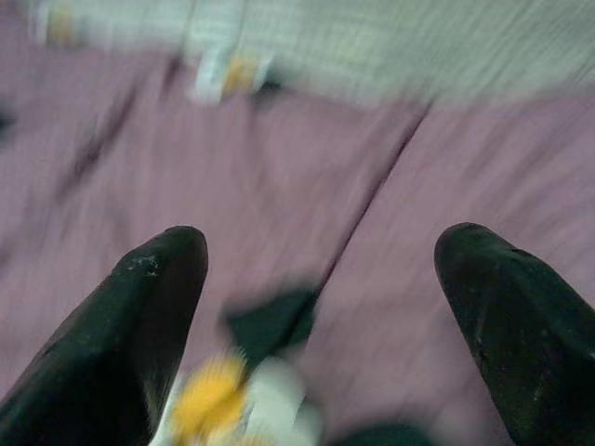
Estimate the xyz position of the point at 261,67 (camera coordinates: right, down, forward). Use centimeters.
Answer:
(-4.5, -17.7, 42.9)

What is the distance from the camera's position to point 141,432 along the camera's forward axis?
66 millimetres

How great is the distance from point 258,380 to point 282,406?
17 mm

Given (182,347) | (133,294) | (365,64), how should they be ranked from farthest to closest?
(365,64) → (182,347) → (133,294)

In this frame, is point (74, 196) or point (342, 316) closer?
point (342, 316)

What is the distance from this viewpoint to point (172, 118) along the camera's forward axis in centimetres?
37.3

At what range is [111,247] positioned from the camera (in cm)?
27.8

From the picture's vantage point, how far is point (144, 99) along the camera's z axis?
0.411 metres

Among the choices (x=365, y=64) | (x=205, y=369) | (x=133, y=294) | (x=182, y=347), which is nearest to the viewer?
(x=133, y=294)

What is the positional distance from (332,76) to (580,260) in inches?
10.86

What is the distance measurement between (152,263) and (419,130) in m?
0.263

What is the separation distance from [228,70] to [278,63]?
0.066m

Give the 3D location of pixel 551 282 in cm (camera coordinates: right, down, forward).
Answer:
(4.4, 1.0, 6.7)

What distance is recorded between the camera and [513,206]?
223 mm

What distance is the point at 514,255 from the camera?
74 millimetres

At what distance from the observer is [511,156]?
0.248 m

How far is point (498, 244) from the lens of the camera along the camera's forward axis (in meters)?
0.080

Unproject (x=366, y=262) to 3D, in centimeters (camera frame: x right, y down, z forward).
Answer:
(3.6, 2.2, 20.8)

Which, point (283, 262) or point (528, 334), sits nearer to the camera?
point (528, 334)

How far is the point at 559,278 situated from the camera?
69mm

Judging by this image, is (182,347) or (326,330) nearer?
(182,347)
